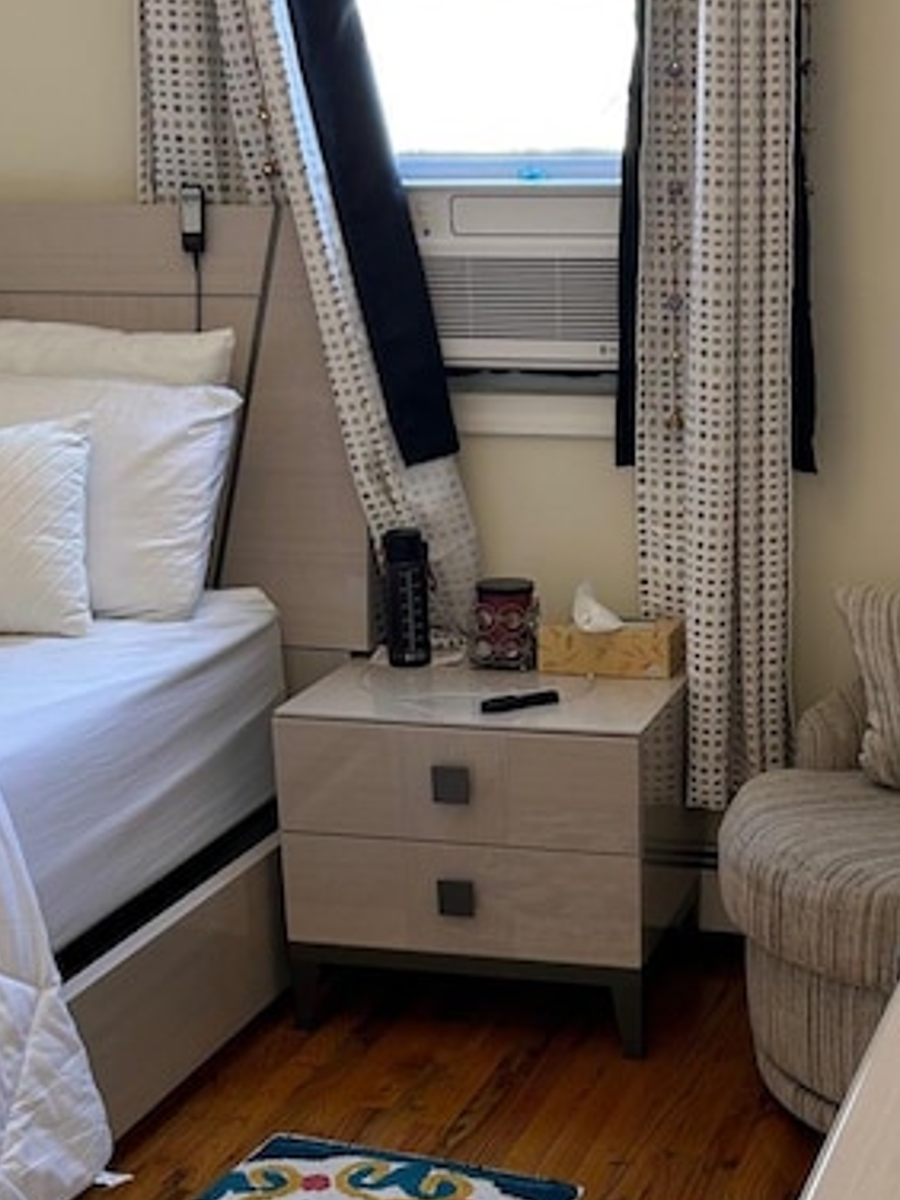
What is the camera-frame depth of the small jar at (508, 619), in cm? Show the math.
Edges: (503, 577), (503, 671)
Physical span across the view ≈ 15.6 cm
Span in pixels = 671 - 577 = 94 px
Focal length ≈ 2010 px
Distance = focal length · physical span / span in pixels = 2010 · 15.6 / 94 = 333.6 cm
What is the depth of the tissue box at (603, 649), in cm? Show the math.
Edges: (539, 649), (684, 649)
Physical span across the view ≈ 24.2 cm
Span in pixels = 684 - 539 = 145 px
Distance = focal length · physical span / span in pixels = 2010 · 24.2 / 145 = 335.5 cm
